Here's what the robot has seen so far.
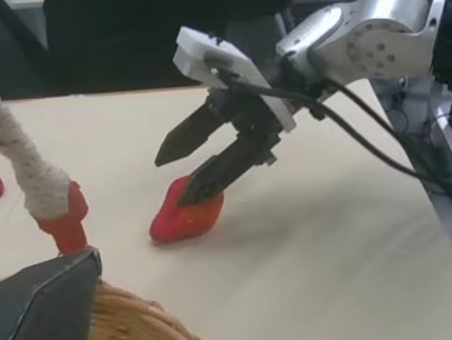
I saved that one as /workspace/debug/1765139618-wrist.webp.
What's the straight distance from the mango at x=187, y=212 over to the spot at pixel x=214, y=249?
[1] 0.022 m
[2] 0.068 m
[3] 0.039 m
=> [3] 0.039 m
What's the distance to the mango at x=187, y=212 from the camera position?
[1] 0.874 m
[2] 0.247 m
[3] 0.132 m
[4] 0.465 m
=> [4] 0.465 m
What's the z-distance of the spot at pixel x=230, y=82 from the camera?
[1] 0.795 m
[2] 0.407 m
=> [2] 0.407 m
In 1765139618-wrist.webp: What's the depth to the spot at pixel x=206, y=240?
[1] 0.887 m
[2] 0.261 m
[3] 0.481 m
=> [3] 0.481 m
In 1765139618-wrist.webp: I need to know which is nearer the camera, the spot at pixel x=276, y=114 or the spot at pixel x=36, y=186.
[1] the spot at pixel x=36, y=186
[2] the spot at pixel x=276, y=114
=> [1] the spot at pixel x=36, y=186
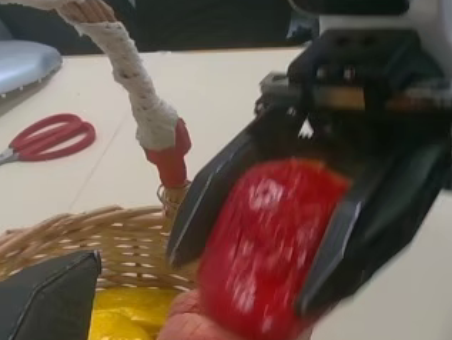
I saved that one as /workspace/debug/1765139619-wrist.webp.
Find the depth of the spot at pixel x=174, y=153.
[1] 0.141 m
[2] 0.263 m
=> [2] 0.263 m
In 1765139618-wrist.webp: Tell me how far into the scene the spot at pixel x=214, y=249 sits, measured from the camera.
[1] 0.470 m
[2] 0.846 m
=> [1] 0.470 m
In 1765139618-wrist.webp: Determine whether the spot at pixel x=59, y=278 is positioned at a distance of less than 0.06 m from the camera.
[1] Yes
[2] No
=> [2] No
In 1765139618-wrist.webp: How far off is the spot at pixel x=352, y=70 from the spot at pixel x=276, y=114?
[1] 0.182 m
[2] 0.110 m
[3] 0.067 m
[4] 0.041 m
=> [3] 0.067 m
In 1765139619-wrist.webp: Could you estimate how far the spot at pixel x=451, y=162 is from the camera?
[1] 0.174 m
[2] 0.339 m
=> [1] 0.174 m
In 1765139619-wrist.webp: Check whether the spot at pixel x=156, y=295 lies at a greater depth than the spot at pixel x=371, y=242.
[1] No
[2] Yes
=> [2] Yes
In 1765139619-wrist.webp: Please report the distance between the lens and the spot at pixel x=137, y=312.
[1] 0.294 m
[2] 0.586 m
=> [1] 0.294 m
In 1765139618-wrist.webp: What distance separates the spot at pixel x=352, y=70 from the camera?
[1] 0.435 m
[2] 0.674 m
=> [1] 0.435 m
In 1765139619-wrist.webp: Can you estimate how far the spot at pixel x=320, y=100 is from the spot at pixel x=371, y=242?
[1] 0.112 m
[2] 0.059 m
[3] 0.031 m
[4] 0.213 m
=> [2] 0.059 m
